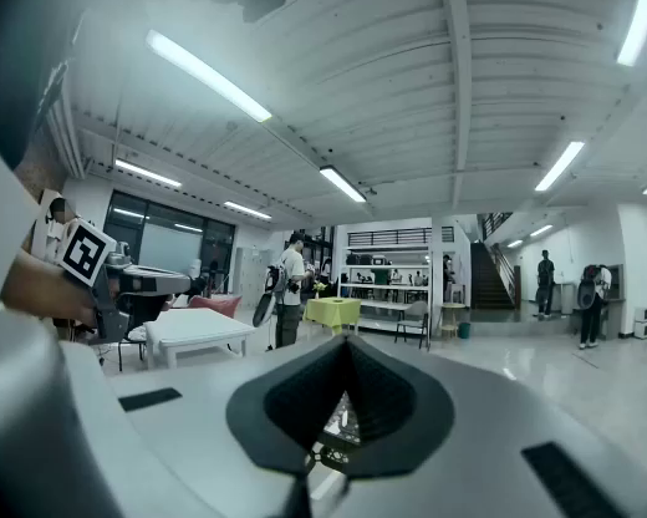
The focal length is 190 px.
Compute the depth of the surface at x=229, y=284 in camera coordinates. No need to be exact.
5.58 meters
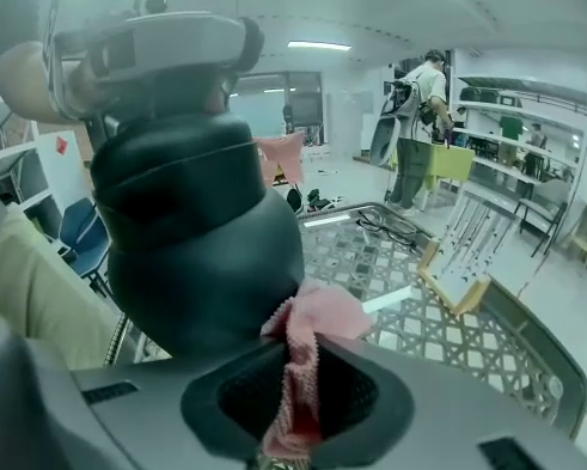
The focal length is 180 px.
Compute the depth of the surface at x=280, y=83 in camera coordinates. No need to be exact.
4.29 meters
